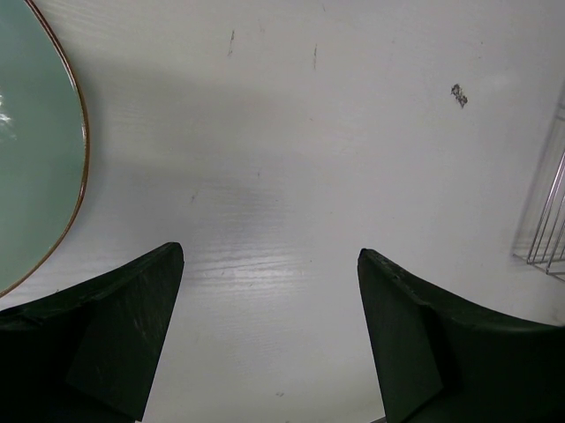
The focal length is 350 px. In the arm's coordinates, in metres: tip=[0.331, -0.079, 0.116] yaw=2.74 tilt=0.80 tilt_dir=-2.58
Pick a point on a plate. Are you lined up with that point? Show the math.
Plate: at (44, 128)
Where the gripper would land if it went straight down: (197, 205)
Error right in the picture ≈ -0.079 m
Error up in the picture ≈ 0.051 m
Picture right, in the arm's axes = (cos(yaw), sin(yaw)) = (cos(2.74), sin(2.74)) = (-0.920, 0.391)
Picture up, in the arm's axes = (-sin(yaw), cos(yaw)) = (-0.391, -0.920)
Move = error right × picture right + error up × picture up = -0.079 × (-0.920, 0.391) + 0.051 × (-0.391, -0.920) = (0.053, -0.078) m
New position = tip + move = (0.331, -0.079) + (0.053, -0.078) = (0.384, -0.157) m
Length of the move = √(0.053² + (-0.078)²) = 0.094 m
Lined up (within 0.02 m)? 0.094 ≥ 0.02, so no
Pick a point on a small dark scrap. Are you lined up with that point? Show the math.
Small dark scrap: at (462, 99)
Where the gripper would land if it went straight down: (197, 205)
Error right in the picture ≈ 0.269 m
Error up in the picture ≈ 0.081 m
Picture right, in the arm's axes = (cos(yaw), sin(yaw)) = (cos(2.74), sin(2.74)) = (-0.920, 0.391)
Picture up, in the arm's axes = (-sin(yaw), cos(yaw)) = (-0.391, -0.920)
Move = error right × picture right + error up × picture up = 0.269 × (-0.920, 0.391) + 0.081 × (-0.391, -0.920) = (-0.279, 0.031) m
New position = tip + move = (0.331, -0.079) + (-0.279, 0.031) = (0.052, -0.048) m
Length of the move = √((-0.279)² + 0.031²) = 0.281 m
Lined up (within 0.02 m)? 0.281 ≥ 0.02, so no
